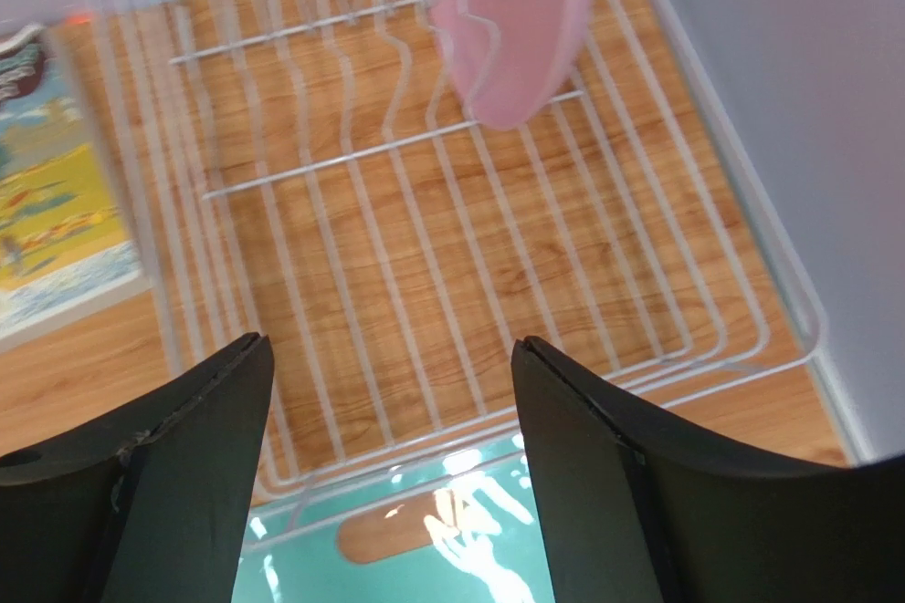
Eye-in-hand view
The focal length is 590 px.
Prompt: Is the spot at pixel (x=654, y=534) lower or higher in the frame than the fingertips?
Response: lower

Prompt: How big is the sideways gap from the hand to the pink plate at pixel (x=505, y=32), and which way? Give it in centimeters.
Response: 6.6 right

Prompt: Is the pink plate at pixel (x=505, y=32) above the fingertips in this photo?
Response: yes

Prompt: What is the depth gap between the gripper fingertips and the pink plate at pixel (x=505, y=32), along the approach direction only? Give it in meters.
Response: 0.243

